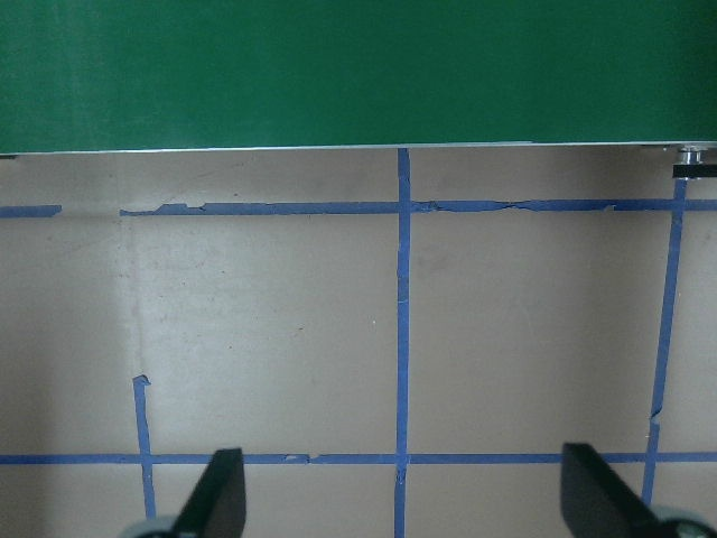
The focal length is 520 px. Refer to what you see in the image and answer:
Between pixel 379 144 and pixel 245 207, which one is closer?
pixel 379 144

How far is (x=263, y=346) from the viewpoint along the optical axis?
0.479m

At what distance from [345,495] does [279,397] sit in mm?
120

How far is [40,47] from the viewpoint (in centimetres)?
36.1

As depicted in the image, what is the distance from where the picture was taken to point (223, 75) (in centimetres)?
36.3

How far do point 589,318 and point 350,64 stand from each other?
0.306 meters

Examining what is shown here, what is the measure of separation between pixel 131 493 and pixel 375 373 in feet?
0.889

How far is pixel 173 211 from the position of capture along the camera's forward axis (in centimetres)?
45.6

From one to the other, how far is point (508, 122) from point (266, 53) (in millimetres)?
176

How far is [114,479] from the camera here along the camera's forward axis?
50.6 cm

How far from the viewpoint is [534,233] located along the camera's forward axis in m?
0.456

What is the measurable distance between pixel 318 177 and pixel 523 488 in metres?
0.355

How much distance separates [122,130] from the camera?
37.0cm

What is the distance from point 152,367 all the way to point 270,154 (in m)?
0.226

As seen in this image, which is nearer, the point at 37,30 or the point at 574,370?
the point at 37,30

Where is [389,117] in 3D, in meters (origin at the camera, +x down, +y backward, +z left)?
(-0.107, -0.367, -0.019)

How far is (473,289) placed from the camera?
18.36 inches

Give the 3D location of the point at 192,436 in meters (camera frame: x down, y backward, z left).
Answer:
(0.161, -0.497, 0.164)

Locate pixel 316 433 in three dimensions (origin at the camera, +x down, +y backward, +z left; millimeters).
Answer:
(157, -494, 44)

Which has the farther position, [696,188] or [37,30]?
[696,188]

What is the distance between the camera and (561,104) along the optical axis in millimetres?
365
